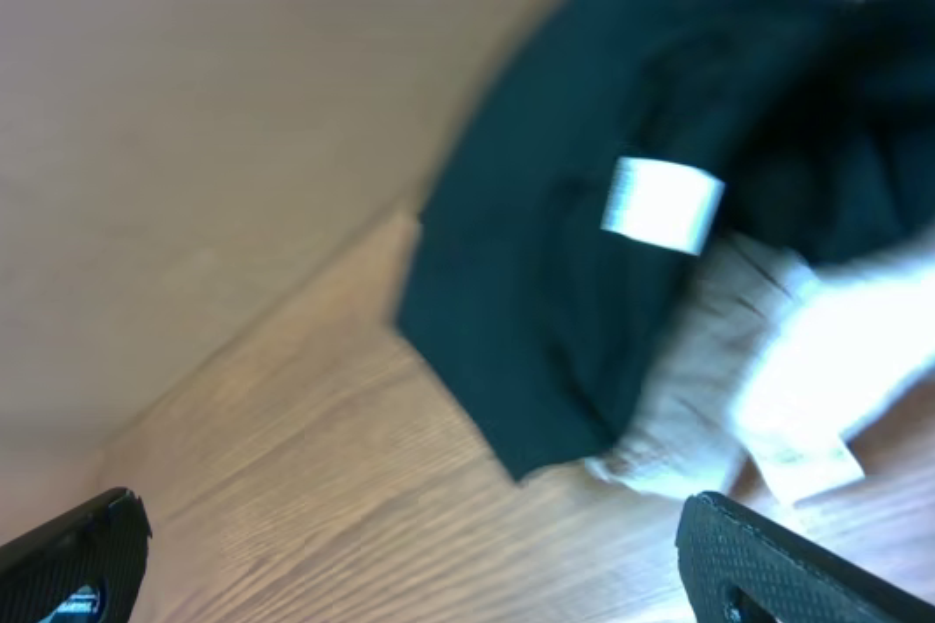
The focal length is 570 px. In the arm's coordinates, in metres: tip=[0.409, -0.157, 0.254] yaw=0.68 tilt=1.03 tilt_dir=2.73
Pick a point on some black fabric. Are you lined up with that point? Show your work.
Black fabric: pixel (804, 97)
Where the gripper would land if lowered straight down: (737, 557)
Offset right in the image ≈ 0.080 m
Offset up in the image ≈ 0.148 m
Image right, in the arm's axes = (cos(yaw), sin(yaw)) = (cos(0.68), sin(0.68)) = (0.778, 0.629)
Image up, in the arm's axes = (-sin(yaw), cos(yaw)) = (-0.629, 0.778)
Move = offset right × image right + offset up × image up = 0.080 × (0.778, 0.629) + 0.148 × (-0.629, 0.778) = (-0.031, 0.165) m
Target = tip + move = (0.409, -0.157) + (-0.031, 0.165) = (0.378, 0.008) m
Distance to move = √((-0.031)² + 0.165²) = 0.168 m
Lined up (within 0.02 m)? 0.168 ≥ 0.02, so no
